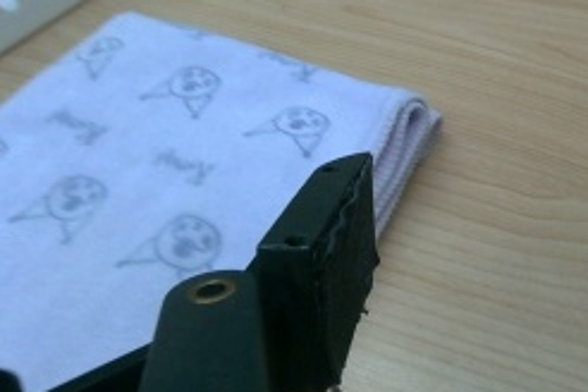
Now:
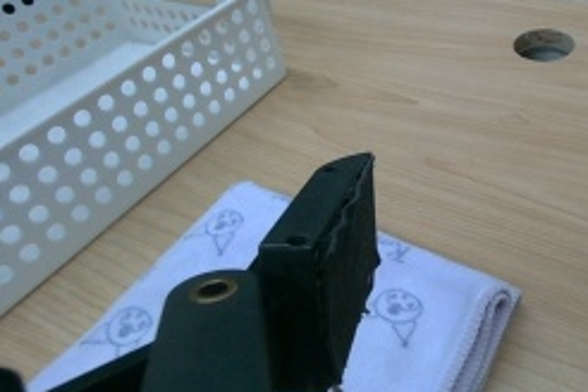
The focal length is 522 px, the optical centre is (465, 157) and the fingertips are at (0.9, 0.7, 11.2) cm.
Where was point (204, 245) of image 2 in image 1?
[75, 71]
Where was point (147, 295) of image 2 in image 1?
[3, 122]
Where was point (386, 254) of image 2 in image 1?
[289, 76]
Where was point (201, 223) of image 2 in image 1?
[75, 51]
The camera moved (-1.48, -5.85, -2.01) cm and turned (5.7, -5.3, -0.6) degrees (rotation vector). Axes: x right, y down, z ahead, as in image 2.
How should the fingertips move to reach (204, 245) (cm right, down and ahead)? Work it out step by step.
Match in image 1: (75, 71)
Lens distortion: small
With the camera's turn undone = (75, 71) rotated by (-5.7, 5.3, 0.6) degrees = (150, 124)
Disparity in y = 124 - 245 = -121 px
Pixels from centre = 124 - 157 = -33 px
Depth = (focal length × move down - pixels from centre × move ahead) / disparity = (522 × (-5.85) - (-33) × (-2.01)) / (-121) = (-3053.7 - 66.33) / (-121) = -3120.03 / (-121) = 25.8 cm
Right of the camera = (x - centre x) × depth / focal length = (204 - 465) × 25.8 / 522 = -12.9 cm
Down from the camera = (y - centre y) × depth / focal length = (245 - 157) × 25.8 / 522 = 4.3 cm
From the fingertips = (right, down, depth) - fingertips = (-12.9, 4.3, 25.8) - (0.9, 0.7, 11.2) = (-13.8, 3.6, 14.6) cm
Would the fingertips close on that exact spot? no
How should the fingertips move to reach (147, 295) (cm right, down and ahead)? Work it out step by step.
Match in image 1: (3, 122)
Lens distortion: small
With the camera's turn undone = (3, 122) rotated by (-5.7, 5.3, 0.6) degrees = (84, 170)
Disparity in y = 170 - 295 = -125 px
Pixels from centre = 170 - 157 = 13 px
Depth = (focal length × move down - pixels from centre × move ahead) / disparity = (522 × (-5.85) - 13 × (-2.01)) / (-125) = (-3053.7 - (-26.13)) / (-125) = -3027.57 / (-125) = 24.2 cm
Right of the camera ≈ -14.9 cm
Down from the camera ≈ 6.5 cm
From the fingertips = (right, down, depth) - fingertips = (-14.9, 6.5, 24.2) - (0.9, 0.7, 11.2) = (-15.8, 5.8, 13.0) cm
Would the fingertips close on that exact spot? no
